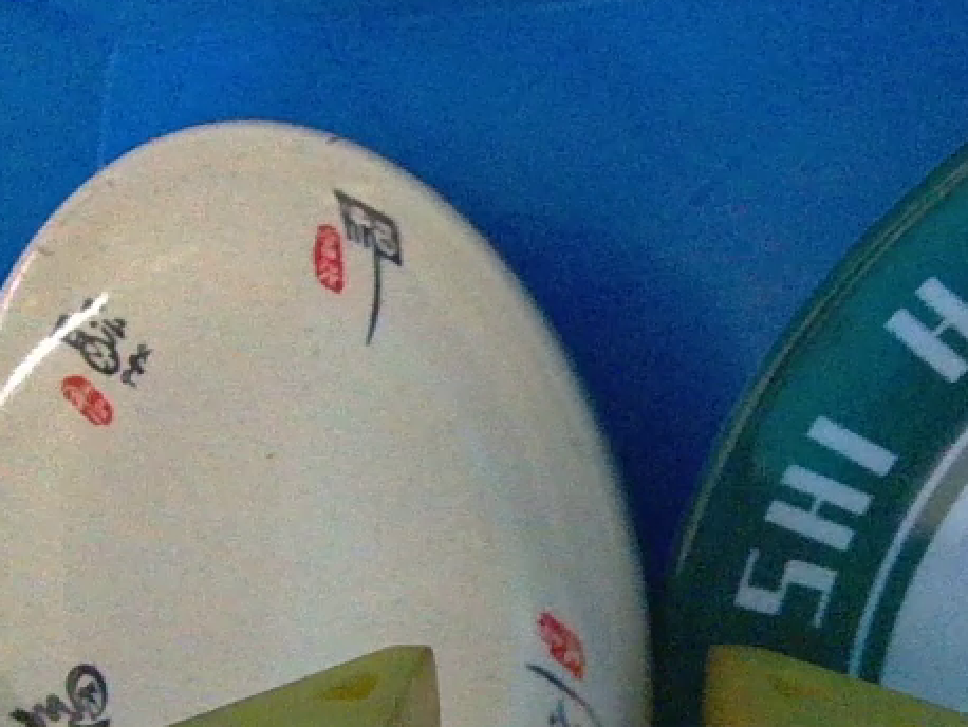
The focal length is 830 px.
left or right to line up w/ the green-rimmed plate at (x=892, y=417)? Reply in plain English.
In the photo, the green-rimmed plate at (x=892, y=417) is found to the right of the gripper.
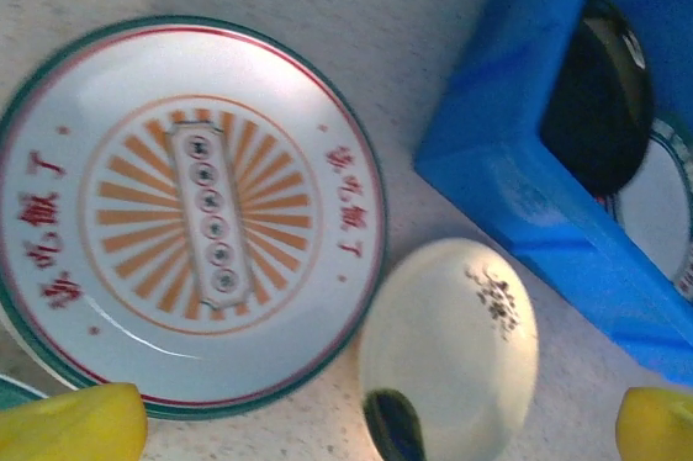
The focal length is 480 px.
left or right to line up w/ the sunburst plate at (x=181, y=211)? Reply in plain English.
In the photo, the sunburst plate at (x=181, y=211) is found to the left of the gripper.
